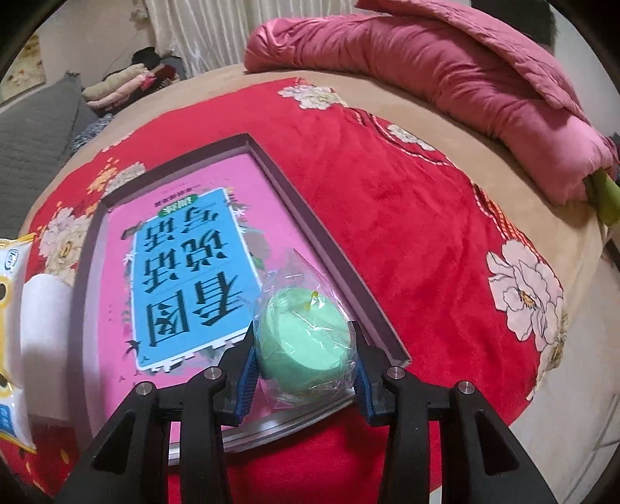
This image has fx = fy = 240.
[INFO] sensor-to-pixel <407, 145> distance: 26.9 cm
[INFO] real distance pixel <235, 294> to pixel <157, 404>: 11.0 cm
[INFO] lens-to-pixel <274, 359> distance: 8.0 cm
